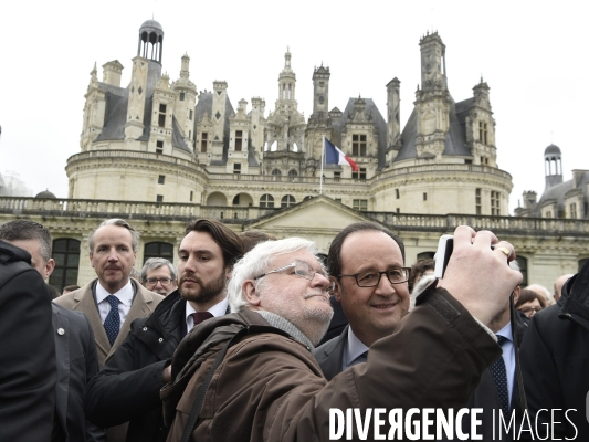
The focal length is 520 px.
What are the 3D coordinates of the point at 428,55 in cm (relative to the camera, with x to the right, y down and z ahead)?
(1004, -1242, 3900)

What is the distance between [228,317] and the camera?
6.71 feet

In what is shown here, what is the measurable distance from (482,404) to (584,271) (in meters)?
1.07

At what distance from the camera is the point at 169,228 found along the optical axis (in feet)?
81.6

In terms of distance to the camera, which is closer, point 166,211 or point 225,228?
point 225,228

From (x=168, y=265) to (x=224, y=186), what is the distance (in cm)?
3441

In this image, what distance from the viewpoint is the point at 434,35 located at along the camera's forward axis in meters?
39.0

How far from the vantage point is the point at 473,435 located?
162 centimetres

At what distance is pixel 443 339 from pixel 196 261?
101 inches

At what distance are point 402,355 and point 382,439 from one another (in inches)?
8.1

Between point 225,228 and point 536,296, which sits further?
point 536,296

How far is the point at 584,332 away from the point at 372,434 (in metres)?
1.84

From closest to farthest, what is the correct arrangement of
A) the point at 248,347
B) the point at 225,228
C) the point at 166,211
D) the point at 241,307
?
the point at 248,347 < the point at 241,307 < the point at 225,228 < the point at 166,211

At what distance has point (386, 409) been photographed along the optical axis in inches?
48.4

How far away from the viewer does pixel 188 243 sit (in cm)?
364

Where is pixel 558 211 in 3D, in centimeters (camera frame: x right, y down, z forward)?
(2448, -87, 4836)

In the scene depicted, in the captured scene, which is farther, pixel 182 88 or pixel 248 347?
pixel 182 88

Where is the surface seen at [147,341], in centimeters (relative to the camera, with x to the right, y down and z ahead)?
(-94, 77, 327)

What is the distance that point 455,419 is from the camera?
55.0 inches

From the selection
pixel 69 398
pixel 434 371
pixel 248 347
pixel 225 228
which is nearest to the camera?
pixel 434 371

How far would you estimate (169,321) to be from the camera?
11.3ft

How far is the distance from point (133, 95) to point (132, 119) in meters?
1.82

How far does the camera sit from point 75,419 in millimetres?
2983
